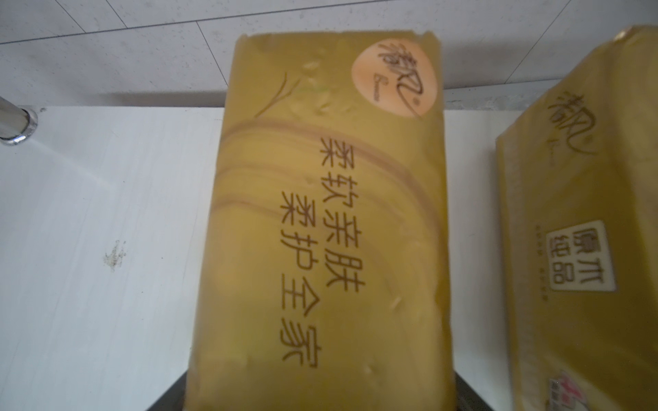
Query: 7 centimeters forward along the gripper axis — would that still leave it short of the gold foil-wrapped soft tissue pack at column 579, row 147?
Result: no
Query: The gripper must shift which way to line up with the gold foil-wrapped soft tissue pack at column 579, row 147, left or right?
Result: The answer is right.
